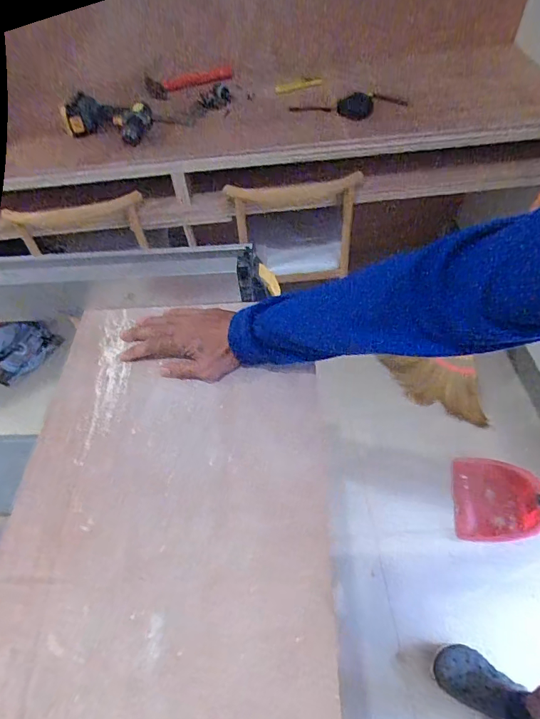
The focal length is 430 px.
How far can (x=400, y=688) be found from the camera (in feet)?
3.530

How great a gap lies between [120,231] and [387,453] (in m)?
1.068

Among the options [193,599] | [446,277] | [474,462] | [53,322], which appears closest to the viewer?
[446,277]

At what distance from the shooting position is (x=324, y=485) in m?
1.332

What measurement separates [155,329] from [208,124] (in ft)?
3.054

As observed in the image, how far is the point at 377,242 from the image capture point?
1.493m

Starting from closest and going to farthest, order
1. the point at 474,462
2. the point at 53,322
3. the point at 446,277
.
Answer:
1. the point at 446,277
2. the point at 53,322
3. the point at 474,462

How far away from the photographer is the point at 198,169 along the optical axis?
1108 millimetres

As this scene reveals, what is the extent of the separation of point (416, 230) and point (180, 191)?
78.5cm

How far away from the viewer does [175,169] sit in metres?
1.092

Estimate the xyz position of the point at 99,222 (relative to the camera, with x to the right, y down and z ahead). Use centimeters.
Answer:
(-46.9, -37.7, 119.1)

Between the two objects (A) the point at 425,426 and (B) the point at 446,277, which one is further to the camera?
(A) the point at 425,426

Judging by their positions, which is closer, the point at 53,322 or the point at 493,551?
the point at 53,322

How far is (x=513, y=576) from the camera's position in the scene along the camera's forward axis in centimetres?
122.5

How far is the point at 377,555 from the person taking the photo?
124.5 centimetres

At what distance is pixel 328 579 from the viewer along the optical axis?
419mm

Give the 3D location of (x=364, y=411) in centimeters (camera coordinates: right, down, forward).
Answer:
(32.0, 17.7, 146.8)

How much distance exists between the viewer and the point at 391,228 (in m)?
1.429

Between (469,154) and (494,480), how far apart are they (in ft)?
3.196

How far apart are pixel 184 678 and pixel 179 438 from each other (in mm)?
236

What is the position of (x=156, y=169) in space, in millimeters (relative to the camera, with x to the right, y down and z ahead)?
(-283, -473, 1079)

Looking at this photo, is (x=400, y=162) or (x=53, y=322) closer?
(x=53, y=322)

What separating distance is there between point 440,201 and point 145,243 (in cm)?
89.5
